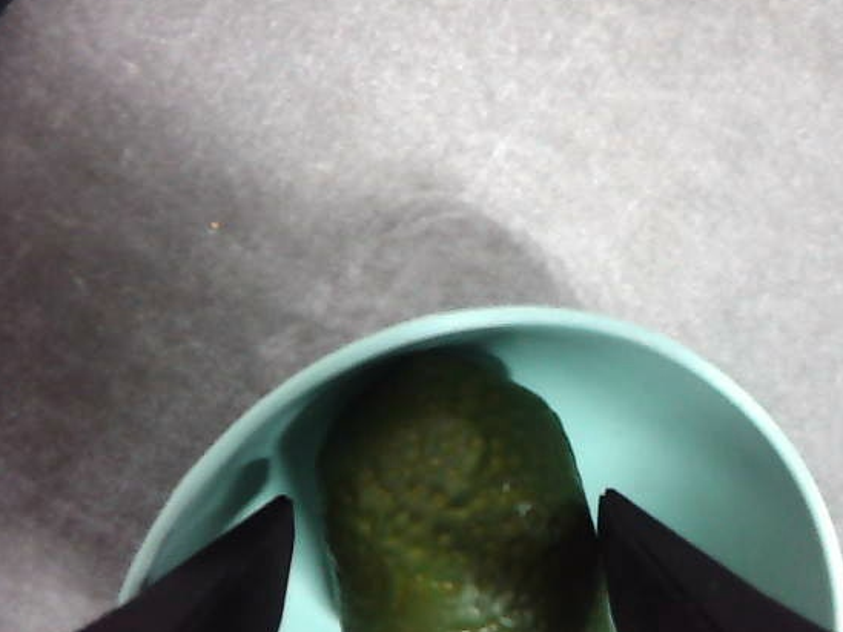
measured fingertip distance to the avocado at pixel [461, 543]: 0.8 inches.
